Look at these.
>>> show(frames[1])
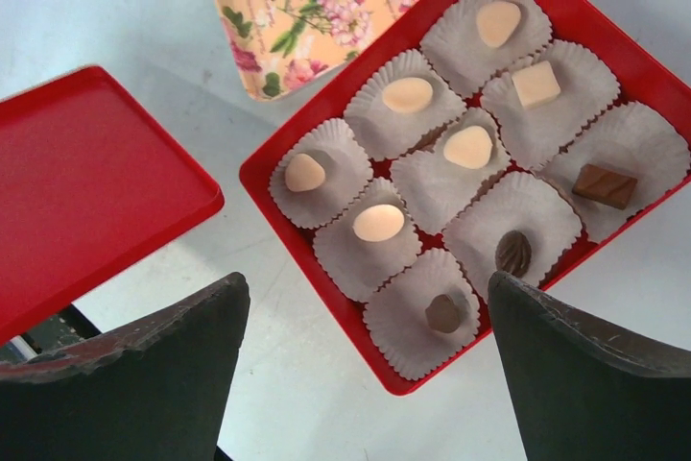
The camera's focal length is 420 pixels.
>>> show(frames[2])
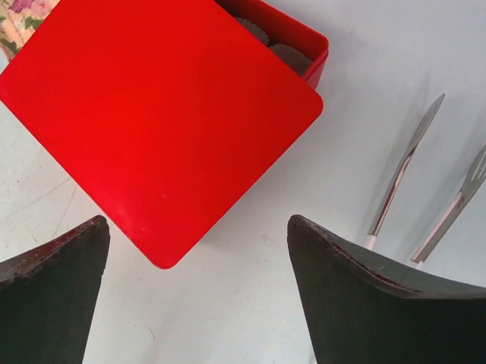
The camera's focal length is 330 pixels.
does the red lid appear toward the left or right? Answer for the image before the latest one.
left

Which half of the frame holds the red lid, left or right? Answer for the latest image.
left

